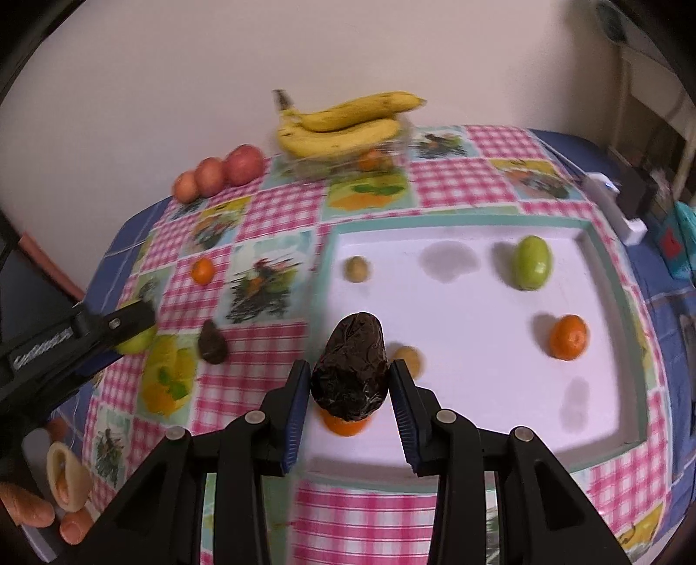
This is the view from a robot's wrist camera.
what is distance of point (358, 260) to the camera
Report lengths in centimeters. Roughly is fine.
24
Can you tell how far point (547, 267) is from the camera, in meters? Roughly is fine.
0.18
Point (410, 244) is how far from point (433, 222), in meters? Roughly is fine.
0.03
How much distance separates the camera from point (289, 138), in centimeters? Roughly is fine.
31
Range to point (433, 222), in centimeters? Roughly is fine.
24
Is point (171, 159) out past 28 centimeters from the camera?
yes
